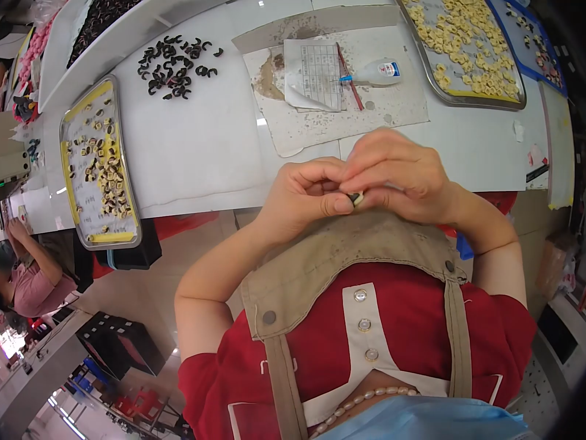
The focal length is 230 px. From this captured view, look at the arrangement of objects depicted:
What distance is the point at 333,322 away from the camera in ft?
0.639

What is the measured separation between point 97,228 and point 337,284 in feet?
1.684

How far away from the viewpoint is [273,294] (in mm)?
209

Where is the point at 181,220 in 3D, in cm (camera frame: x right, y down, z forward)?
(-49.4, 0.2, 91.1)

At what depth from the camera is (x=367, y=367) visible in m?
0.150

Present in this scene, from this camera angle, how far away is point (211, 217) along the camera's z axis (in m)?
1.015

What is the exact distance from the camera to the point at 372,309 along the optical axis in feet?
0.639

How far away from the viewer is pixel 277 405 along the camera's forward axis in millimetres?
132

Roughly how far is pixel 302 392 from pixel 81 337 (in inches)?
109.49

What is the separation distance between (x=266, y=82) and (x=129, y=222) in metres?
0.349

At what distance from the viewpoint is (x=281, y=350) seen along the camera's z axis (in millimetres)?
172

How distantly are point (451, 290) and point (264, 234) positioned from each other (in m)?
0.194

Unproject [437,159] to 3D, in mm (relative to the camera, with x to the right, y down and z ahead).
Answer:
(119, -50, 152)

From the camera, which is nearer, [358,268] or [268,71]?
[358,268]

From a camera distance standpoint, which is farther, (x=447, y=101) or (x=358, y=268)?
(x=447, y=101)

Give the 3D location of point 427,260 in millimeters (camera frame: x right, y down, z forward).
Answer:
(120, 35, 171)

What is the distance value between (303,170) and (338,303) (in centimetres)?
13.0

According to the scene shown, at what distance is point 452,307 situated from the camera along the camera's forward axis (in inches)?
5.96

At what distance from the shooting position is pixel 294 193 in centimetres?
21.2

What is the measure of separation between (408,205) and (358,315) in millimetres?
112
